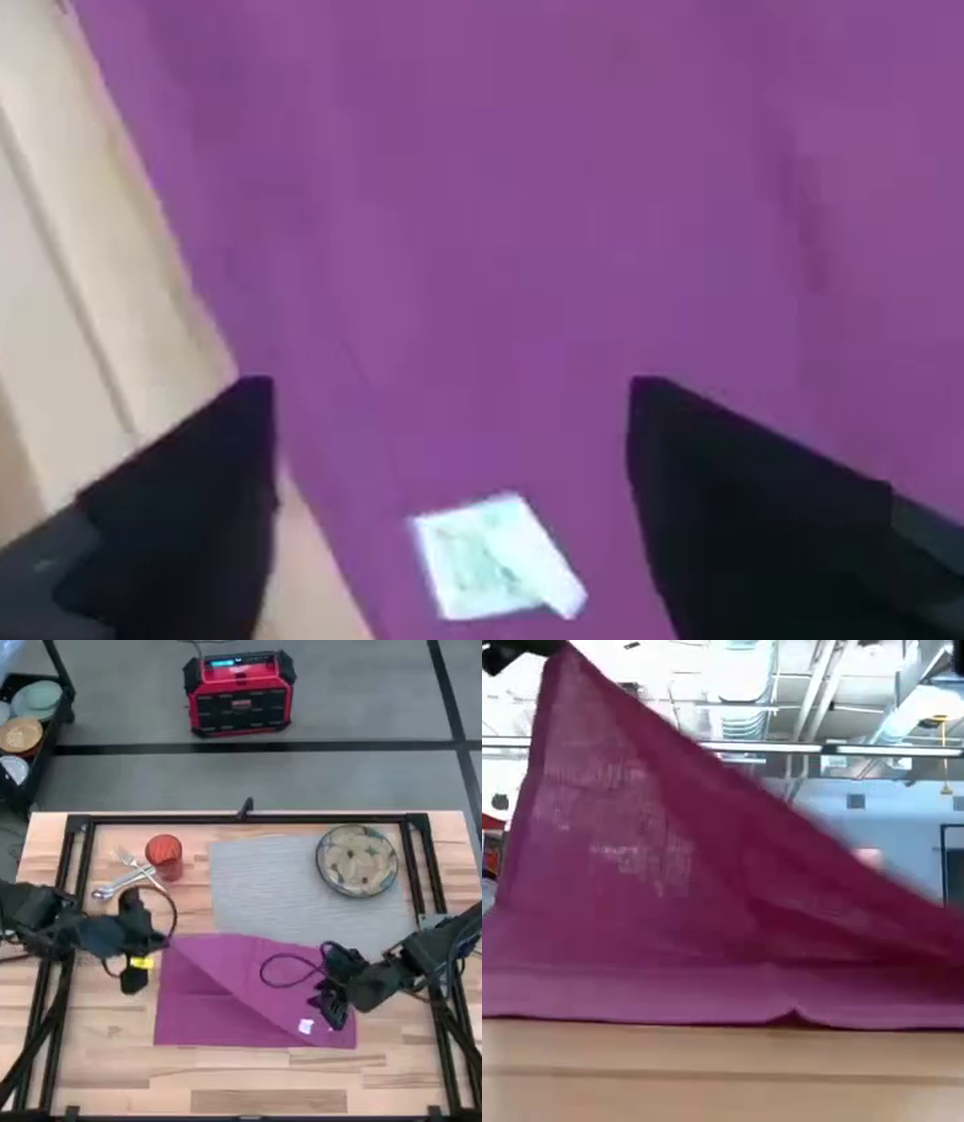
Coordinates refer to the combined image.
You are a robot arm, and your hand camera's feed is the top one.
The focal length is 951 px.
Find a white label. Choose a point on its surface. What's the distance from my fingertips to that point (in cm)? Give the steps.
Where the fingertips would meet: pixel (461, 423), depth ≈ 10.9 cm
White label: pixel (491, 559), depth ≈ 23.4 cm
Forward = object depth − fingertip depth = 23.4 − 10.9 = 12.5 cm
Right of the fingertips ≈ 1.9 cm
Down from the fingertips ≈ 5.5 cm
Total distance = √(forward² + right² + down²) = √(12.5² + 1.9² + 5.5²) = 13.8 cm
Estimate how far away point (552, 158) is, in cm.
24.9
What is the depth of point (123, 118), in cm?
32.9
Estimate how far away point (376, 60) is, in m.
0.28
